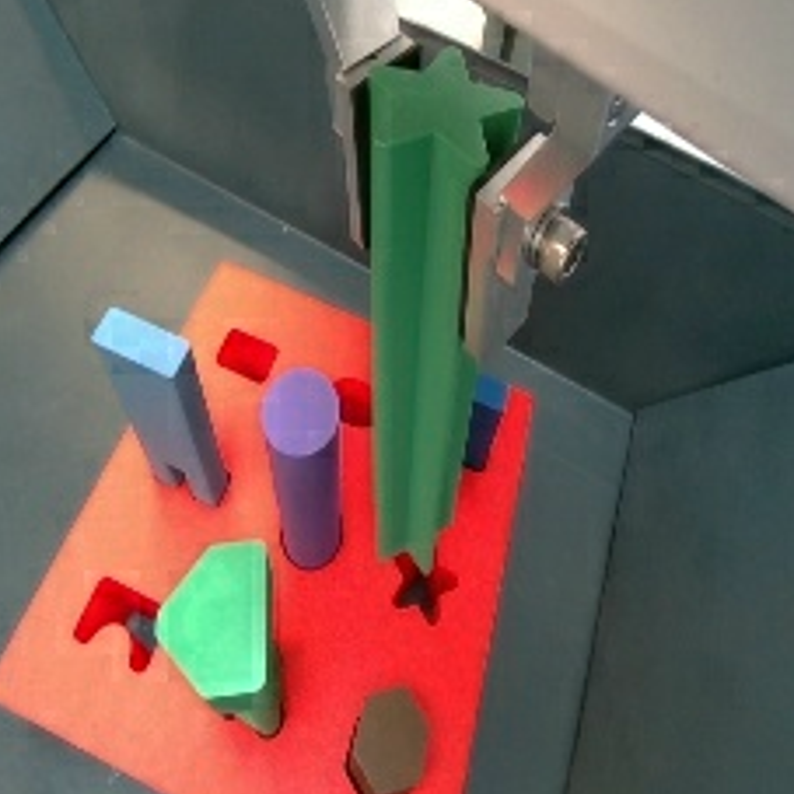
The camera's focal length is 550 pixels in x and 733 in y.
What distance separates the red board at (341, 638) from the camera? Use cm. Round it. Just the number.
29
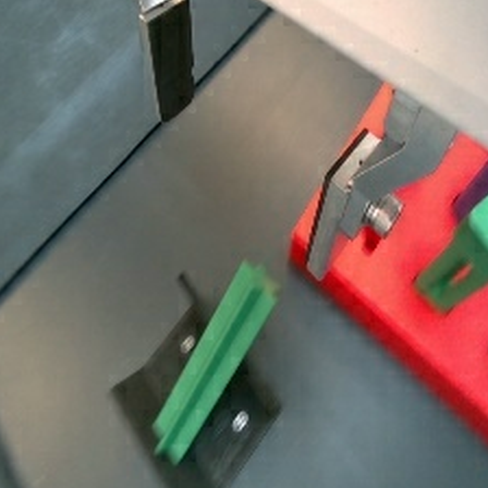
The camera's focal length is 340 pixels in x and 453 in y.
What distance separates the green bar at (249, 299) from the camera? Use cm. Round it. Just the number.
25
